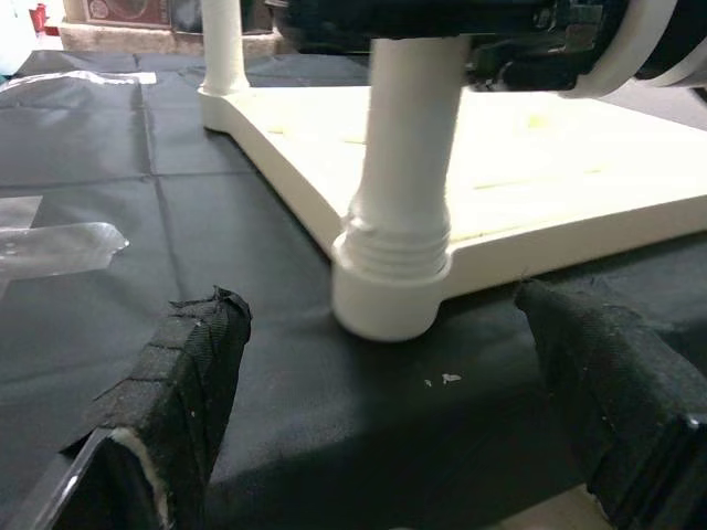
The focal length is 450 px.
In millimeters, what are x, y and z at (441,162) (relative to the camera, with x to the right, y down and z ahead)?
(32, -39, 171)

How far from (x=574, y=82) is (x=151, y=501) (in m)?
0.156

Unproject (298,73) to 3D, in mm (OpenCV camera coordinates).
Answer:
(-95, -314, 734)

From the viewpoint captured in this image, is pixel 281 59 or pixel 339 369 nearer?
pixel 339 369

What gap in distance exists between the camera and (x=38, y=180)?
13.06 inches

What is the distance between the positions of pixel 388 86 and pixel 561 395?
115 millimetres

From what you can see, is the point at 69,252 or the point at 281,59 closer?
the point at 69,252

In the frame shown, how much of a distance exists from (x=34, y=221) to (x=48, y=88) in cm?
36.2

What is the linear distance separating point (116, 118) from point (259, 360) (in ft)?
1.299

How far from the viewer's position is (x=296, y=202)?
12.03 inches

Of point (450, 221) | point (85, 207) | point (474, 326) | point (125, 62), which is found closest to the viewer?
point (450, 221)

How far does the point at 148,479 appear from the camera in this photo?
61 mm

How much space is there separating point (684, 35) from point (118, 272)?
266 mm

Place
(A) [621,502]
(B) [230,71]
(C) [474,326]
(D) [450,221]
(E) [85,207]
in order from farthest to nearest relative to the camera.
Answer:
(B) [230,71]
(E) [85,207]
(C) [474,326]
(D) [450,221]
(A) [621,502]

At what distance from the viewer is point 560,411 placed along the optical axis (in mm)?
86

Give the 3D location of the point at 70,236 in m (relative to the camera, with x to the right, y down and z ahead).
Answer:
(-0.174, -0.017, 0.272)

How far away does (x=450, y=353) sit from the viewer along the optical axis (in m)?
0.213

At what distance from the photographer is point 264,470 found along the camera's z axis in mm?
161

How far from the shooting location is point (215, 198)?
0.335 meters

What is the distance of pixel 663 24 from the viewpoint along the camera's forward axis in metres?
0.127

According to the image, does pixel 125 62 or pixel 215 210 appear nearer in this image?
pixel 215 210

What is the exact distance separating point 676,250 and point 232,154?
1.195ft

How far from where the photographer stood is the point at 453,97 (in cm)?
15.7
